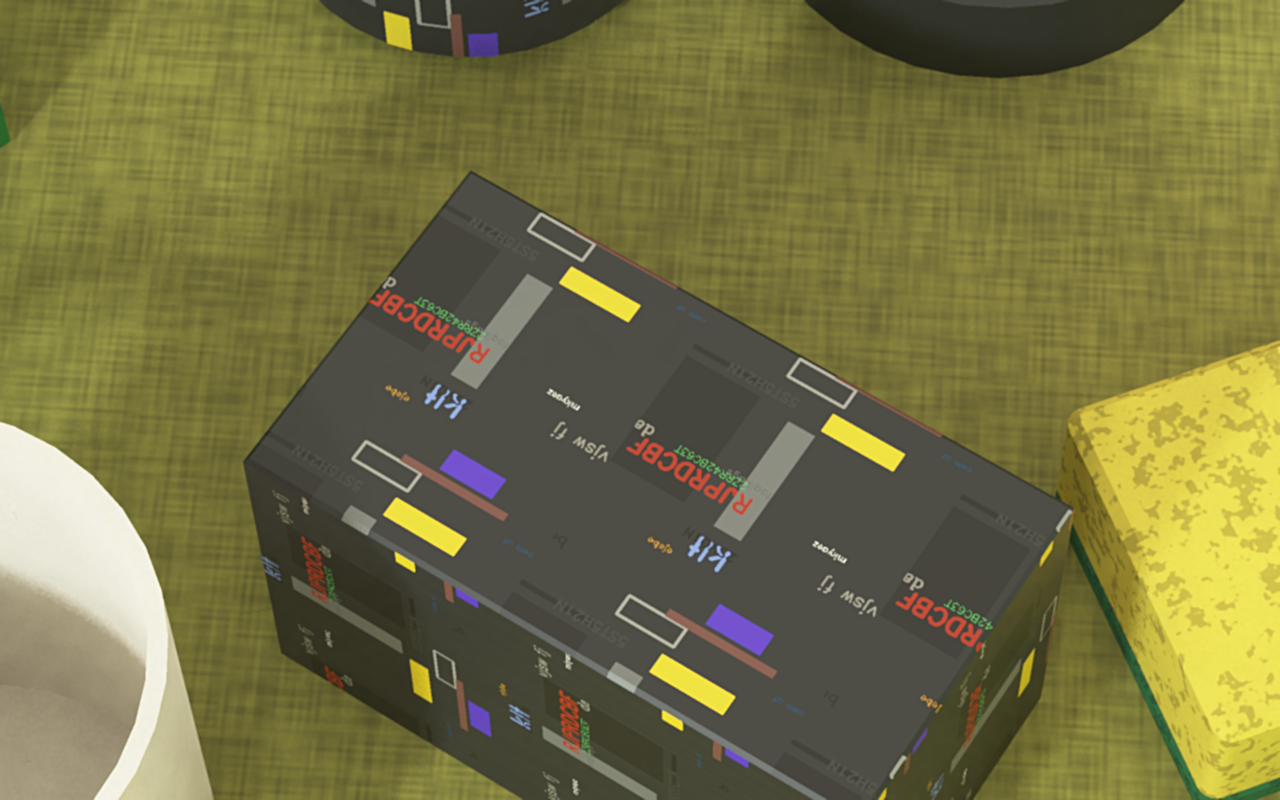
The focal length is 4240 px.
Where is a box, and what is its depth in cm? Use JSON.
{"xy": [642, 539], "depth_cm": 67.2}
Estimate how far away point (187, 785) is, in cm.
66.2
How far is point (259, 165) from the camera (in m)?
0.793
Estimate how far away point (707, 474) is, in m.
0.677
